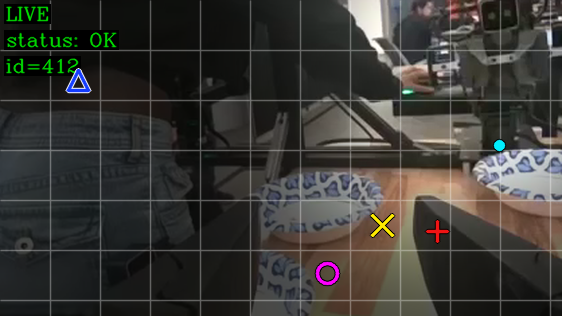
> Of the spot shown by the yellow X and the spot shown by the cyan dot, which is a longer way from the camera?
the spot shown by the cyan dot
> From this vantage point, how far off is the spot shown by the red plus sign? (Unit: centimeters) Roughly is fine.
9 centimeters
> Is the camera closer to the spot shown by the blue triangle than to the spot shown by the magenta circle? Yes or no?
yes
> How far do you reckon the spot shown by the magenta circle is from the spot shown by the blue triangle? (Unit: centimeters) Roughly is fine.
31 centimeters
